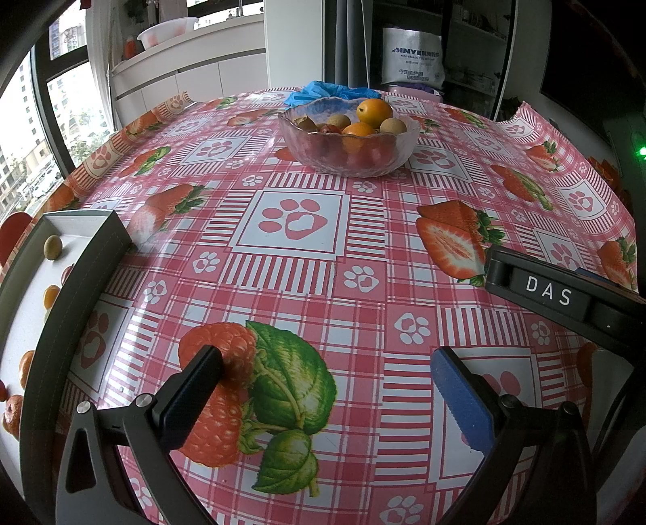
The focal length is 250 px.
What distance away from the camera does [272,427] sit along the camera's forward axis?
0.311 ft

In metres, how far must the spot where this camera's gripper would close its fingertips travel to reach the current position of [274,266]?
0.05

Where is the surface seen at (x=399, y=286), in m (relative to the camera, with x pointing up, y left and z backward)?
(-0.006, -0.043, -0.139)

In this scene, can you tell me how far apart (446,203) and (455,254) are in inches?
2.29

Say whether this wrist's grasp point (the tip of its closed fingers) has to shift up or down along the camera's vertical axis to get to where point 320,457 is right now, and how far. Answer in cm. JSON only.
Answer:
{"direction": "down", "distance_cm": 4.4}

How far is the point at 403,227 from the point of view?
16.8 cm

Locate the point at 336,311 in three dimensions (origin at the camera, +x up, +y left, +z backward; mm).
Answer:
(-19, -6, -130)

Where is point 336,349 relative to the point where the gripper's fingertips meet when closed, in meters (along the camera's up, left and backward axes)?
(-0.001, -0.005, 0.013)

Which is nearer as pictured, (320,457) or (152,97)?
(320,457)

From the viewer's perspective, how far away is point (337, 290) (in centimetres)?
13.8

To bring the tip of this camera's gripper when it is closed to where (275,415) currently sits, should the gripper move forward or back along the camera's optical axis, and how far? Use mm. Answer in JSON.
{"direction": "back", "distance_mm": 32}

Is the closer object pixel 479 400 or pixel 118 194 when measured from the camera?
pixel 479 400

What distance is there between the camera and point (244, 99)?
402 millimetres

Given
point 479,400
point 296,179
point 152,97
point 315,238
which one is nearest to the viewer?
point 479,400

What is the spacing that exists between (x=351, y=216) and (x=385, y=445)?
0.14 metres

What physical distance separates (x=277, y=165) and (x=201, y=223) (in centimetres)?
9.5

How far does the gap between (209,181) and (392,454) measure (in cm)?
25.1

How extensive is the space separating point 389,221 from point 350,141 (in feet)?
0.22

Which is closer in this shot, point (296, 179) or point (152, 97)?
point (296, 179)

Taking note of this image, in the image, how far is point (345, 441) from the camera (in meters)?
0.09

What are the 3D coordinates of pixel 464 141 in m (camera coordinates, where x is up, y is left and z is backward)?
(0.199, -0.205, -0.286)

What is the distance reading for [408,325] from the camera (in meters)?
0.12

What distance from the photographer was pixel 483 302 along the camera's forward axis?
0.430 feet

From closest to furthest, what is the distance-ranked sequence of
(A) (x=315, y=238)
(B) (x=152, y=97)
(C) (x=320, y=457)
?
(C) (x=320, y=457), (A) (x=315, y=238), (B) (x=152, y=97)

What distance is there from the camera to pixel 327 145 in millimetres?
171

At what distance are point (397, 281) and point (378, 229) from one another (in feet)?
0.14

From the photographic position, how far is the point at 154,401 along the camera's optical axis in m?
0.06
